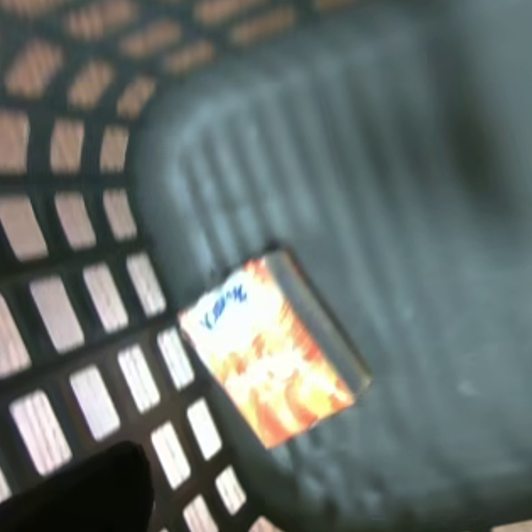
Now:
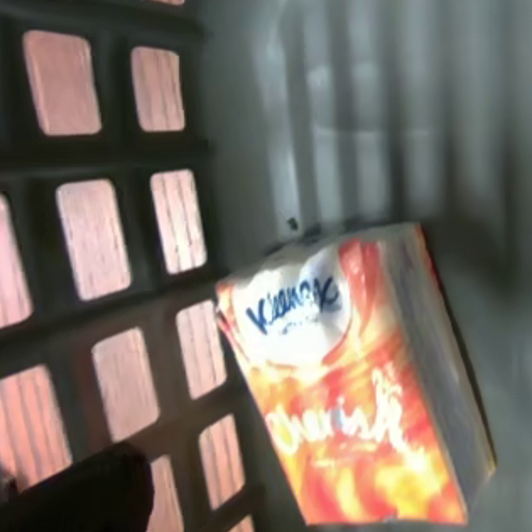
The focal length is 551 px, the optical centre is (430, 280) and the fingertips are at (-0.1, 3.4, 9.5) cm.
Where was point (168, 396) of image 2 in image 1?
[162, 386]
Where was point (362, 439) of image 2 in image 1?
[283, 372]
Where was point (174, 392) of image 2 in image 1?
[166, 383]
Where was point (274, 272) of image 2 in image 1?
[210, 294]
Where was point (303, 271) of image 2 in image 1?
[225, 287]
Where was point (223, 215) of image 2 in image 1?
[168, 278]
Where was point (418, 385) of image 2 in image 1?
[304, 329]
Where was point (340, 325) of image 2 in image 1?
[253, 309]
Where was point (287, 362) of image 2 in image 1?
[228, 343]
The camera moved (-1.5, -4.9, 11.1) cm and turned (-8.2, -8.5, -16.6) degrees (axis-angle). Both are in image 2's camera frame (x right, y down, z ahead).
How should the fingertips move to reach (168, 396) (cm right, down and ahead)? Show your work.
In image 1: (162, 386)
Lens distortion: small
Corrected for the turn = (162, 386) rotated by (8.2, 8.5, 16.6) degrees = (251, 239)
Shift in y = 239 - 396 = -157 px
Pixels from centre = 239 - 280 = -41 px
Depth = (focal length × move down - pixels from centre × move ahead) / shift = (551 × (-4.9) - (-41) × 11.1) / (-157) = (-2699.9 - (-455.1)) / (-157) = -2244.8 / (-157) = 14.3 cm
Right of the camera = (x - centre x) × depth / focal length = (168 - 430) × 14.3 / 551 = -6.8 cm
Down from the camera = (y - centre y) × depth / focal length = (396 - 280) × 14.3 / 551 = 3.0 cm
Offset = (right, down, depth) - fingertips = (-6.8, 3.0, 14.3) - (-0.1, 3.4, 9.5) = (-6.7, -0.4, 4.8) cm
Between the fingers? no
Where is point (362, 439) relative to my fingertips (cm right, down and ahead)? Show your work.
In image 1: (283, 372)
Lens distortion: small
Corrected for the turn = (283, 372) rotated by (8.2, 8.5, 16.6) degrees = (360, 259)
Shift in y = 259 - 439 = -180 px
Pixels from centre = 259 - 280 = -21 px
Depth = (focal length × move down - pixels from centre × move ahead) / shift = (551 × (-4.9) - (-21) × 11.1) / (-180) = (-2699.9 - (-233.1)) / (-180) = -2466.8 / (-180) = 13.7 cm
Right of the camera = (x - centre x) × depth / focal length = (362 - 430) × 13.7 / 551 = -1.7 cm
Down from the camera = (y - centre y) × depth / focal length = (439 - 280) × 13.7 / 551 = 4.0 cm
Offset = (right, down, depth) - fingertips = (-1.7, 4.0, 13.7) - (-0.1, 3.4, 9.5) = (-1.6, 0.6, 4.2) cm
Between the fingers? no
